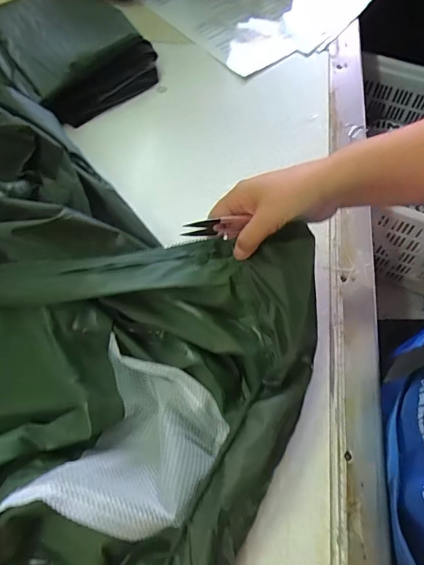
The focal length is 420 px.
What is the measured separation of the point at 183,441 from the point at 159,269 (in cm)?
15.3

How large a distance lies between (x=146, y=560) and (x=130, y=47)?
2.007ft

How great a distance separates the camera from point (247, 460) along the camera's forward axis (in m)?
0.32

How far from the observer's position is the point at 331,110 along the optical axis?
609mm

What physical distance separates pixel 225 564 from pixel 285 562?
0.07 meters

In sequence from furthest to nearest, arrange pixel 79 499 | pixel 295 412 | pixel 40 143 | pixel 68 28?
pixel 68 28 > pixel 40 143 > pixel 295 412 > pixel 79 499

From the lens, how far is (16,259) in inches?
15.11

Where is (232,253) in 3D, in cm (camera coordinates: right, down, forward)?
(1.9, -2.8, 39.8)

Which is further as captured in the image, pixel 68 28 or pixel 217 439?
pixel 68 28

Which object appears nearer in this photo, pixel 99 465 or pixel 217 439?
pixel 99 465

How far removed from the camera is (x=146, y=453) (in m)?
0.37

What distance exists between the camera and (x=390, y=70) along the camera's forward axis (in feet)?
4.83

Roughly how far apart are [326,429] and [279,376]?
83 millimetres

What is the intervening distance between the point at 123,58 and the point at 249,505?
1.872 feet

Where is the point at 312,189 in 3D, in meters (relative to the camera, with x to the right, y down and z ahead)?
(0.084, -0.077, 0.352)

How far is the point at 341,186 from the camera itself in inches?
13.91

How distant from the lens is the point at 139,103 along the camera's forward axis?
60.9 centimetres

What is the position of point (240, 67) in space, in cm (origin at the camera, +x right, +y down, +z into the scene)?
(5.5, -41.5, 81.2)

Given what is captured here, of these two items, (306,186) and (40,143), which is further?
(40,143)

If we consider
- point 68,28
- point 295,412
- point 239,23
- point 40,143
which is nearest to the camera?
point 295,412

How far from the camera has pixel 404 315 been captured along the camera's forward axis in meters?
1.47

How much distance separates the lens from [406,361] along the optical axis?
0.38 metres

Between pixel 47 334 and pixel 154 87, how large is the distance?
1.402ft
